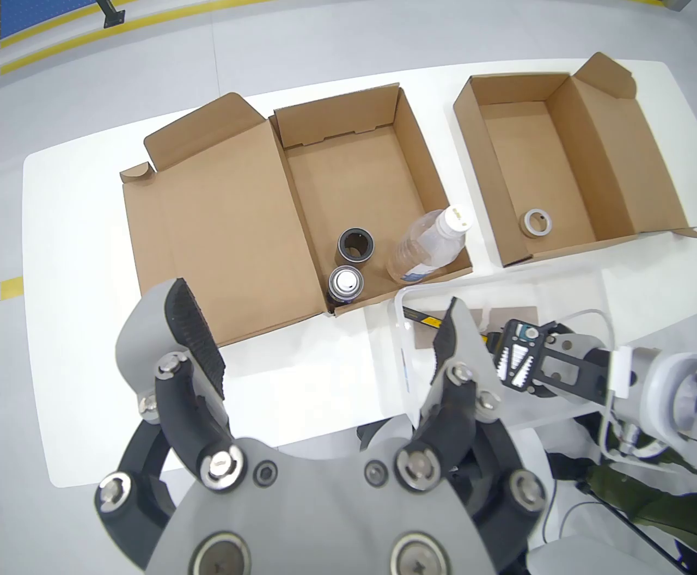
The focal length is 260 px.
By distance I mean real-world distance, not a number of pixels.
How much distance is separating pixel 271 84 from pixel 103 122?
93.5 centimetres

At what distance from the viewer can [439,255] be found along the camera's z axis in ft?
0.935

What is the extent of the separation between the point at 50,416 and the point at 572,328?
88.0 cm

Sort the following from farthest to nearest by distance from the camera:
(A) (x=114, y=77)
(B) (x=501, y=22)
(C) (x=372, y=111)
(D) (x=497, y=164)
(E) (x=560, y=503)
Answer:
(B) (x=501, y=22)
(A) (x=114, y=77)
(E) (x=560, y=503)
(C) (x=372, y=111)
(D) (x=497, y=164)

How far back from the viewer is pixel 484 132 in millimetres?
400

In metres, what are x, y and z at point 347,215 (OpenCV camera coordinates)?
(0.029, -0.126, 0.438)

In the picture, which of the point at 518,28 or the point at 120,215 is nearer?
the point at 120,215

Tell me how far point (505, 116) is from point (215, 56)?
1669 mm

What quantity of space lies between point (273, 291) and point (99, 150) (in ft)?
1.409

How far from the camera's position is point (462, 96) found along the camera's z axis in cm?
43.6

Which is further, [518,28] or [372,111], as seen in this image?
[518,28]

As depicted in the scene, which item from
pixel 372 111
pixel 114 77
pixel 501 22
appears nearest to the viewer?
pixel 372 111

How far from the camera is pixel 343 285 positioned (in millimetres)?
320

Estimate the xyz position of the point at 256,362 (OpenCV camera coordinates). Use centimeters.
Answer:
(-11.4, 11.2, 40.4)

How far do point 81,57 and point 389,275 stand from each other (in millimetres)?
2327

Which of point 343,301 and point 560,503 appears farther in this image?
point 560,503

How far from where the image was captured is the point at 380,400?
40.2 cm

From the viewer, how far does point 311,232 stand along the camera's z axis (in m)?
0.432

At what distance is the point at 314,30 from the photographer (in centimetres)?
143.1

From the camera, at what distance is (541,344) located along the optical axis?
0.243 m

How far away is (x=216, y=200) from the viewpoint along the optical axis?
393 mm

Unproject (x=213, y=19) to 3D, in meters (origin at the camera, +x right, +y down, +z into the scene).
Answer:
(-0.697, -1.633, 1.437)

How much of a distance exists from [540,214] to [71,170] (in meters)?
0.840
